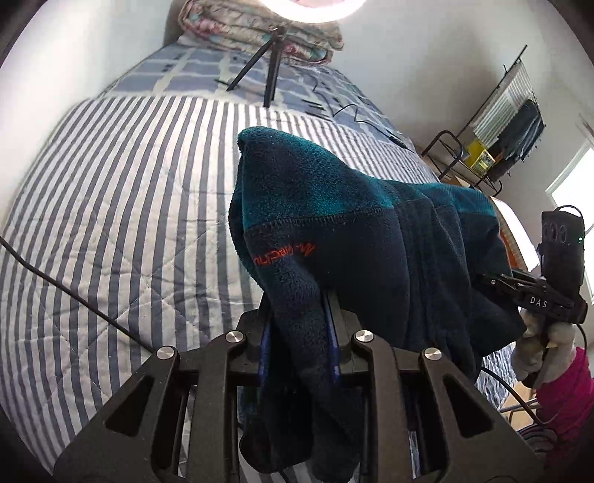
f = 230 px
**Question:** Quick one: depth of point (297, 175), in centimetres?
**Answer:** It's 10.3 centimetres away.

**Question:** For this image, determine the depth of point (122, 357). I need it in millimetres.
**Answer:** It's roughly 129 millimetres from the lens.

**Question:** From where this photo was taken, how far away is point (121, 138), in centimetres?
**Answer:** Its depth is about 25.2 centimetres.

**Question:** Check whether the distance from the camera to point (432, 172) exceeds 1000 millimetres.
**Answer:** No

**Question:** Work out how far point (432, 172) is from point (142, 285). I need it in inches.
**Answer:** Close to 32.0 inches.

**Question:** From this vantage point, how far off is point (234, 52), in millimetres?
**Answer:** Close to 712 millimetres.

